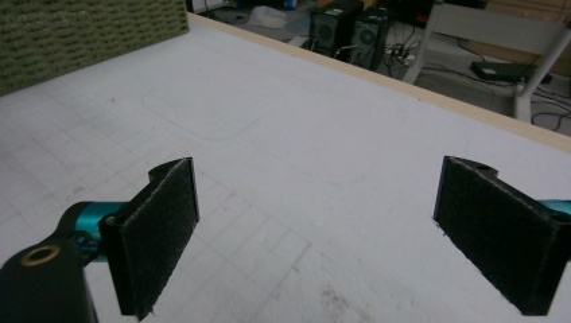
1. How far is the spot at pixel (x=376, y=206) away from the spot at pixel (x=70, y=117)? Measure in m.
~0.332 m
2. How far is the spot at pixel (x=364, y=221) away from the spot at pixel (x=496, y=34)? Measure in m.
~1.767 m
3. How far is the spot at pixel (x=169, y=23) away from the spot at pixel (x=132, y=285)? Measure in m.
~0.509 m
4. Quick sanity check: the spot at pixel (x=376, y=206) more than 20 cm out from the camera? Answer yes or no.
yes
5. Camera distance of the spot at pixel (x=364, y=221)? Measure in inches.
~9.2 in
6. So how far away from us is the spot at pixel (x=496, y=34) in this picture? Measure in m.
~1.494 m
